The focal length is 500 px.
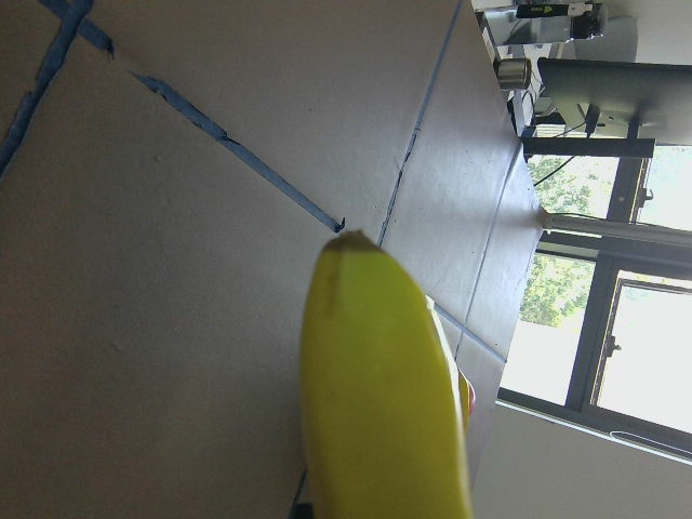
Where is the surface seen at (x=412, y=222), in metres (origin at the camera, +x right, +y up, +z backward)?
(0.088, 0.054, -0.670)

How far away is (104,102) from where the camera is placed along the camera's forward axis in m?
0.293

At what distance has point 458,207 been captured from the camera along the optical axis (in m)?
0.804

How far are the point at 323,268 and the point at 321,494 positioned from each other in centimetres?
5.7

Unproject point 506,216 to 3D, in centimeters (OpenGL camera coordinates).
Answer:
(33.1, 9.4, -104.0)

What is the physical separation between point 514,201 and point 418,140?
1.667 feet

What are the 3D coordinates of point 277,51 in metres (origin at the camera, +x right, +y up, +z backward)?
(-0.056, 0.170, -0.404)

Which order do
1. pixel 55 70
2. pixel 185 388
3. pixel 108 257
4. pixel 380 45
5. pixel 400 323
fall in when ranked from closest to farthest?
pixel 400 323 < pixel 55 70 < pixel 108 257 < pixel 185 388 < pixel 380 45

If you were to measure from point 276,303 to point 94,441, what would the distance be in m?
0.184

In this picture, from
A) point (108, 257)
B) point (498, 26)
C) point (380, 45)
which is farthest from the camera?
point (498, 26)

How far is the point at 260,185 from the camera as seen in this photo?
0.414m

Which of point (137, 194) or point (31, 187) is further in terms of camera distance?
point (137, 194)

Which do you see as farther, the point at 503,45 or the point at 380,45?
the point at 503,45

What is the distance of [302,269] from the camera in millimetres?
483

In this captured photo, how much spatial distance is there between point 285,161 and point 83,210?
184mm

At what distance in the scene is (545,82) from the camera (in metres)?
0.997

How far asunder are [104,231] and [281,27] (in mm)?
218

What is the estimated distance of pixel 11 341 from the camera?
27.2 cm

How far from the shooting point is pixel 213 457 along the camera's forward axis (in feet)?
1.385

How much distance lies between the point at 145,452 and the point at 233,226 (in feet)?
0.583

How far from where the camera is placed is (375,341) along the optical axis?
11.6cm

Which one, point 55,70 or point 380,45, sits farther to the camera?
point 380,45

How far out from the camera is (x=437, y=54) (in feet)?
2.119
